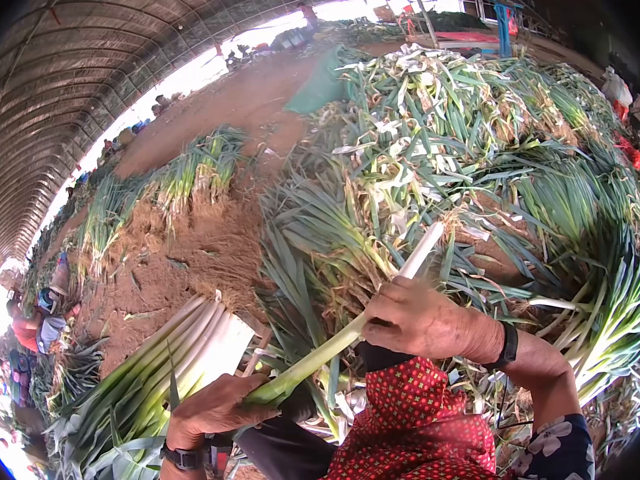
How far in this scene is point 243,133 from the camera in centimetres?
229.0

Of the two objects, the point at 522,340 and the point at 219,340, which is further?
the point at 219,340

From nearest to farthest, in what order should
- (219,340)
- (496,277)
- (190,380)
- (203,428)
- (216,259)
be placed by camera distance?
(203,428) < (190,380) < (219,340) < (496,277) < (216,259)

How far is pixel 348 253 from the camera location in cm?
95.1

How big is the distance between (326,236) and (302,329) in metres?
0.401

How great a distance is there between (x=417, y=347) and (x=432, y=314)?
3.9 centimetres

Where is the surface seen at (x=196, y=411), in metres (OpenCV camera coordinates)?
(-0.146, 0.204, 0.211)

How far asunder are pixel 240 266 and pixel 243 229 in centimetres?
27.7

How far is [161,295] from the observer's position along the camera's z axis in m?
1.401

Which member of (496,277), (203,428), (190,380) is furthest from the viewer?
(496,277)

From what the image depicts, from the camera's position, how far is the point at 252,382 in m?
0.268

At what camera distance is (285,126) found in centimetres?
224.6

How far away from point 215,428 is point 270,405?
8.1 centimetres

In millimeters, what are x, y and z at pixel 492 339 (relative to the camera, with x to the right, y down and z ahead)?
(214, 119, 229)

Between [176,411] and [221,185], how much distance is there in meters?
1.721

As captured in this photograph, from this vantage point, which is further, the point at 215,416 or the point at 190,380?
the point at 190,380

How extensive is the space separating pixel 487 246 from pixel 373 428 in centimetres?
94.4

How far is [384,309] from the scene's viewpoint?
0.249m

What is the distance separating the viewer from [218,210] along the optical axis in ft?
5.130

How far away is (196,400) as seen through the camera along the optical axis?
0.728 ft

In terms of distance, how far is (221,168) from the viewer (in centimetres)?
180.5

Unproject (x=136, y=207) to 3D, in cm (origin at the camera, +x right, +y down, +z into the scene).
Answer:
(-177.9, -33.8, 188.5)
